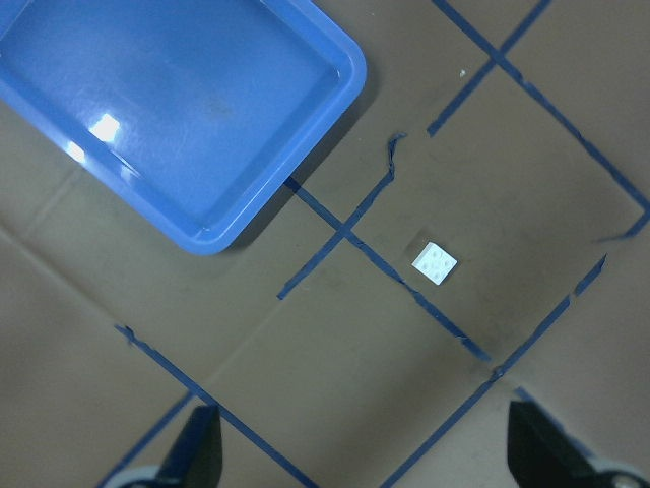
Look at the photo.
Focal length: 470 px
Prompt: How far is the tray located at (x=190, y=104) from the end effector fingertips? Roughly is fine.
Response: 413 mm

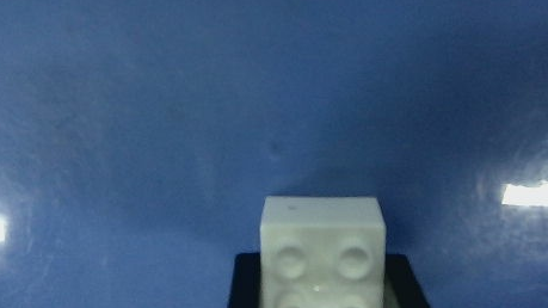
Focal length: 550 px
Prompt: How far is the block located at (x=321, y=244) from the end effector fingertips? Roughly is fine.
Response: 29 mm

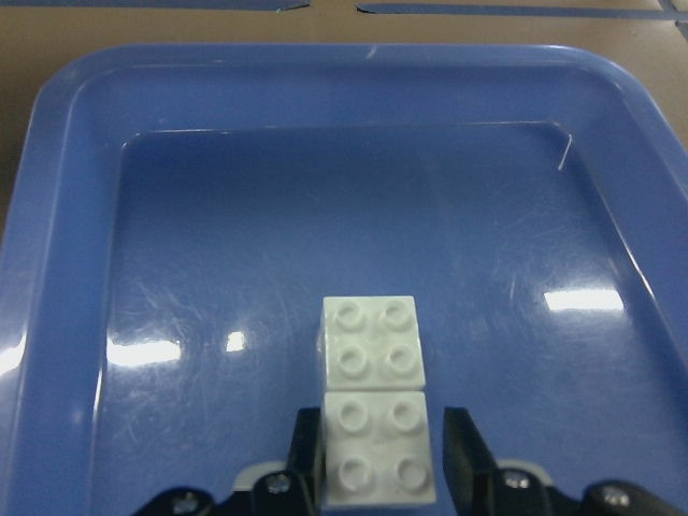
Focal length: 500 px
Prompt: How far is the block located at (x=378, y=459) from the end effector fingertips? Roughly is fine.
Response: 15 mm

